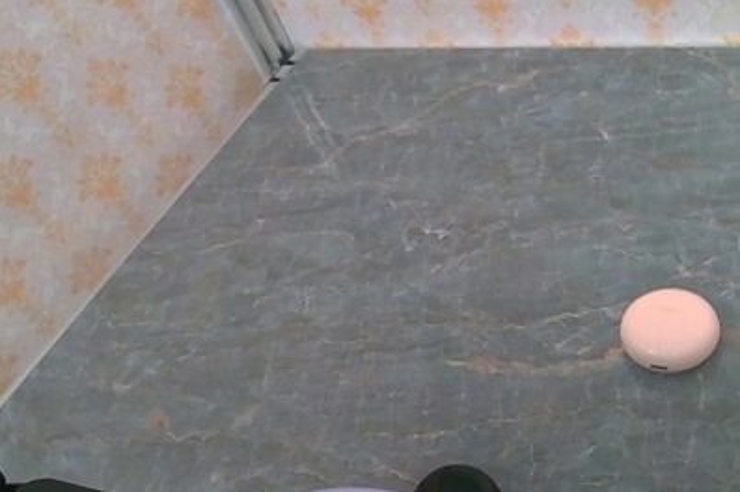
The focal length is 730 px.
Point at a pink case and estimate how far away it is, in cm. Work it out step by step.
Position in the image: (670, 330)
Opposite edges: (670, 289), (670, 373)
Span in the image = 373 - 289 = 84 px
Physical span ≈ 4.7 cm
Depth = focal length * physical span / span in the image = 730 * 4.7 / 84 = 40.8 cm
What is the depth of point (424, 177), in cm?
57.8
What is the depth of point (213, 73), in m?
0.813
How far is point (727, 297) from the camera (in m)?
0.405
